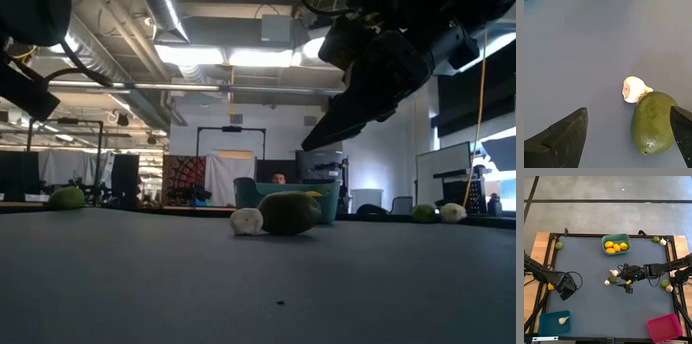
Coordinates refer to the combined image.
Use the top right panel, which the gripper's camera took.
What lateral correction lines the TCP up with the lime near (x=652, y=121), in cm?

To line the gripper up with the lime near (x=652, y=121), it needs to move 2.9 cm to the right.

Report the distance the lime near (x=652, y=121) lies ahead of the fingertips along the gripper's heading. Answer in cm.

For the fingertips to be even with the lime near (x=652, y=121), the arm must advance 4.0 cm.

